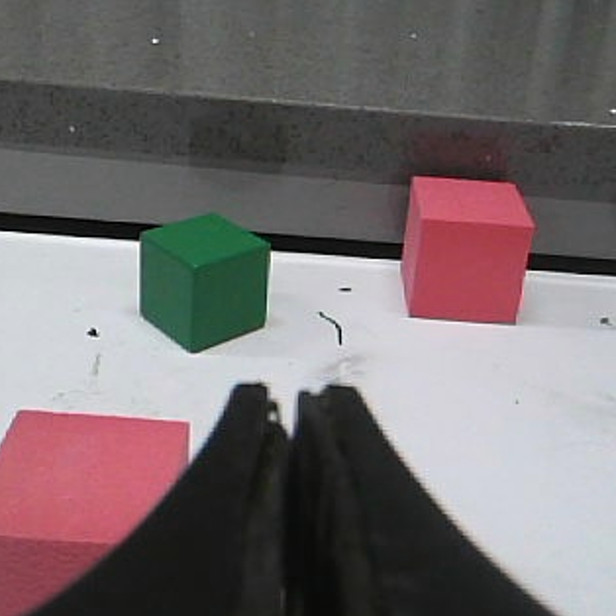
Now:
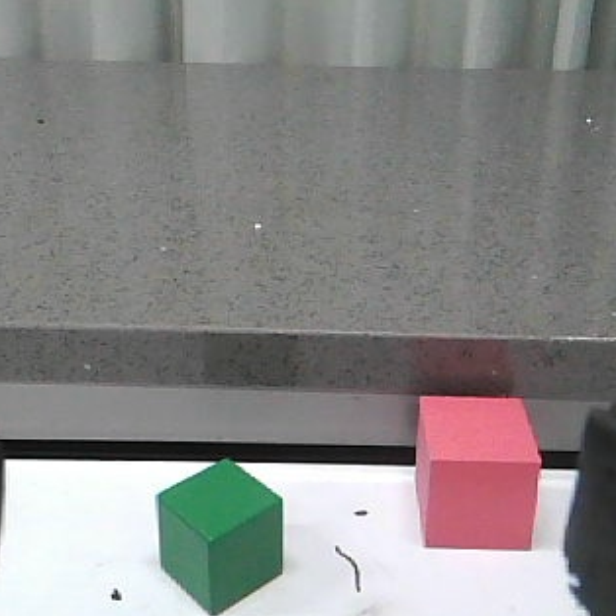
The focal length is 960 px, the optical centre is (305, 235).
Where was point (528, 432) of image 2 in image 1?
[521, 205]
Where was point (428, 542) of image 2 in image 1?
[412, 312]
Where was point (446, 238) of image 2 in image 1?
[444, 54]
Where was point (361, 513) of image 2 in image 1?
[346, 289]
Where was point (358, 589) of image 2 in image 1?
[340, 343]
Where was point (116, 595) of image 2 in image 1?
[93, 333]
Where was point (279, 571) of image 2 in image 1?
[261, 324]
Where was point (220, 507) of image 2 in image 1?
[206, 242]
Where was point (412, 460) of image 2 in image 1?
[398, 250]
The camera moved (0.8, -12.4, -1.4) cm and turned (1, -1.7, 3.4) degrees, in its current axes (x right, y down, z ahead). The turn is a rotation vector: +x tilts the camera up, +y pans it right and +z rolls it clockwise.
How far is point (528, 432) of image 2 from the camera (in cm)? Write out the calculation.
In image 1: (521, 205)
Lens distortion: small
With the camera's turn undone = (521, 205) rotated by (-1, 1.7, -3.4) degrees = (549, 208)
Disparity in y = 208 - 432 = -224 px
Pixels from centre = 208 - 235 = -27 px
Depth = (focal length · move down - pixels from centre · move ahead) / disparity = (960 · (-12.4) - (-27) · (-1.4)) / (-224) = (-11904 - 37.8) / (-224) = -11941.8 / (-224) = 53.3 cm
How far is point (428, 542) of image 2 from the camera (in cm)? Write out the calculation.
In image 1: (412, 312)
Lens distortion: small
With the camera's turn undone = (412, 312) rotated by (-1, 1.7, -3.4) degrees = (446, 322)
Disparity in y = 322 - 542 = -220 px
Pixels from centre = 322 - 235 = 87 px
Depth = (focal length · move down - pixels from centre · move ahead) / disparity = (960 · (-12.4) - 87 · (-1.4)) / (-220) = (-11904 - (-121.8)) / (-220) = -11782.2 / (-220) = 53.6 cm
